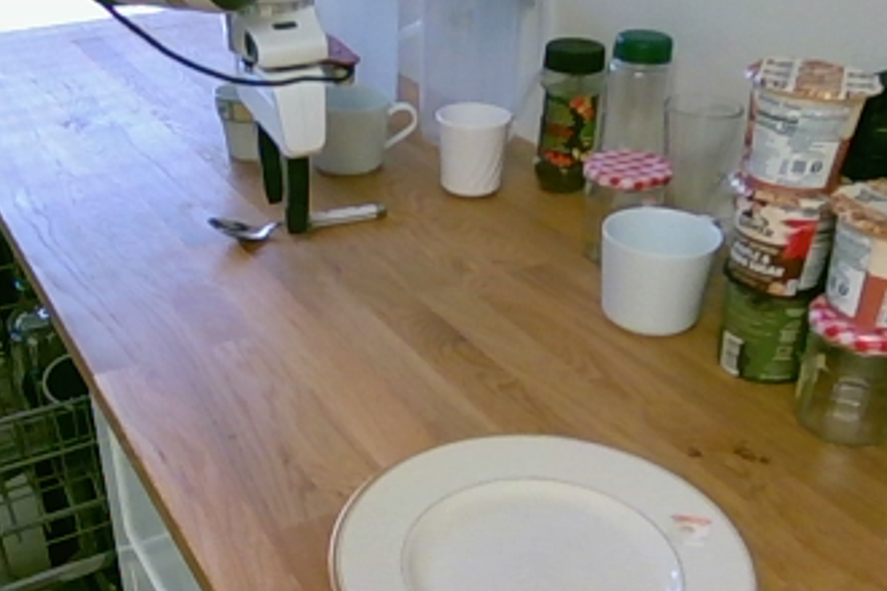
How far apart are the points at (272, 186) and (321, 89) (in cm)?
19.3
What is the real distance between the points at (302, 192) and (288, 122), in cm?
9.7
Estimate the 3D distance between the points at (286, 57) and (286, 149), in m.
0.079
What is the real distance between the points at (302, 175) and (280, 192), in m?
0.112
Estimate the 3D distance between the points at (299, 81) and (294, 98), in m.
0.015
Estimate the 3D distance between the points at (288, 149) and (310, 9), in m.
0.131
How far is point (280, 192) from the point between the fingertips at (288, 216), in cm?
4.2
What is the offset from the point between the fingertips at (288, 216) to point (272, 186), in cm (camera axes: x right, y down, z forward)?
-1.9, -3.5, 2.1
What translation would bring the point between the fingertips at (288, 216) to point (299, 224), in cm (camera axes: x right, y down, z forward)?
1.4, 1.6, -4.5
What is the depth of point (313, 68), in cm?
92.4
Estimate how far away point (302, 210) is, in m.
1.022
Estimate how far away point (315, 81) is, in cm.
92.0
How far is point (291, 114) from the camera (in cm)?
92.1
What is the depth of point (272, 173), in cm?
109.0
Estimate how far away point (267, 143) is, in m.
1.072
